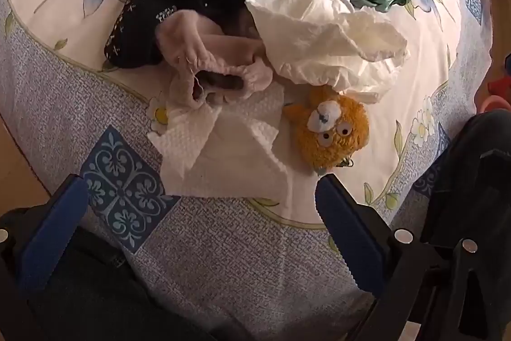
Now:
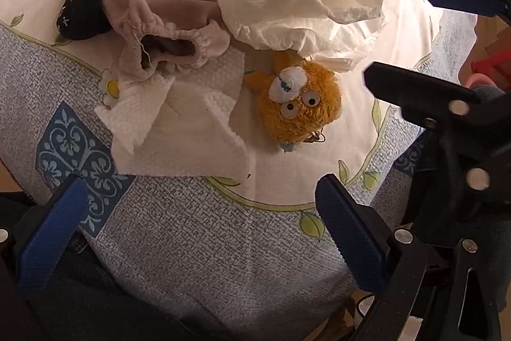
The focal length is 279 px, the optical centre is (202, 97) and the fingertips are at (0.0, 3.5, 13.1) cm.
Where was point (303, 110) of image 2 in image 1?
[337, 139]
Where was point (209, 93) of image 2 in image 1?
[255, 124]
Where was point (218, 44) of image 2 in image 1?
[263, 79]
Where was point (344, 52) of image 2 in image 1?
[371, 86]
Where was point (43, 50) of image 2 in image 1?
[89, 75]
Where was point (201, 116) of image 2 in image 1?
[246, 143]
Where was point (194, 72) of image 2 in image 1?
[239, 103]
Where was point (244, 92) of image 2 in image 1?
[283, 122]
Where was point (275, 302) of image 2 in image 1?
[300, 315]
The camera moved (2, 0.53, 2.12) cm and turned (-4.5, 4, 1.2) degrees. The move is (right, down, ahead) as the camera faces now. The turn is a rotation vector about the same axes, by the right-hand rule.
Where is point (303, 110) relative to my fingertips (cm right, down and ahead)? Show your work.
In image 1: (337, 139)
Lens distortion: too large to triangulate
Depth: about 16.2 cm
Right of the camera: about 6.1 cm
Down from the camera: about 0.8 cm
From the fingertips = (right, down, depth) - fingertips = (6.1, 0.8, 16.2) - (0.0, 3.5, 13.1) = (6.1, -2.7, 3.1) cm
Would the fingertips close on that exact spot? no
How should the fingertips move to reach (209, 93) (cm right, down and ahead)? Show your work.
In image 1: (255, 124)
Lens distortion: small
Without the rotation = (255, 124) rotated by (4.5, -4, -1.2) degrees = (235, 101)
Shift in x = 235 - 209 = 26 px
Pixels from centre = 235 - 202 = 33 px
Depth = (focal length * move right - pixels from centre * move ahead) / shift = (279 * 2 - 33 * 2.12) / 26 = (558 - 69.96) / 26 = 488.04 / 26 = 18.8 cm
Right of the camera = (x - centre x) * depth / focal length = (209 - 202) * 18.8 / 279 = 0.5 cm
Down from the camera = (y - centre y) * depth / focal length = (93 - 97) * 18.8 / 279 = -0.3 cm
From the fingertips = (right, down, depth) - fingertips = (0.5, -0.3, 18.8) - (0.0, 3.5, 13.1) = (0.5, -3.8, 5.7) cm
Would the fingertips close on that exact spot? no
